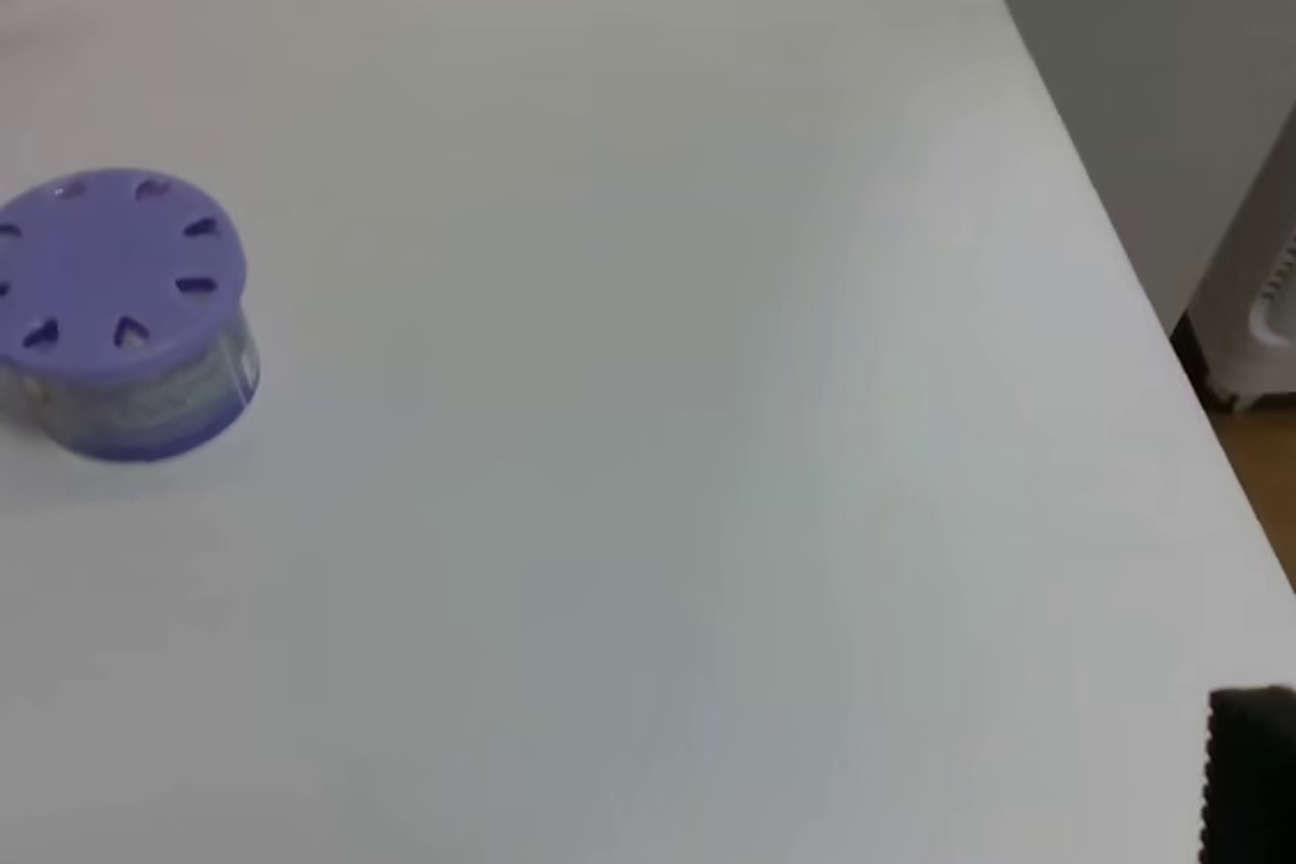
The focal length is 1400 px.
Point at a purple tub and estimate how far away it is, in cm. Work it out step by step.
Pixel: (118, 309)
Edges: (129, 169), (129, 461)
Apparent size = 461 - 169 = 292 px
Physical size ≈ 8.0 cm
Distance from the camera = focal length · physical size / apparent size = 1400 · 8.0 / 292 = 38.4 cm
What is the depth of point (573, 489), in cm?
41.0
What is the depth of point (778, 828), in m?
0.354
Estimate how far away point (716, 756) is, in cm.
36.4
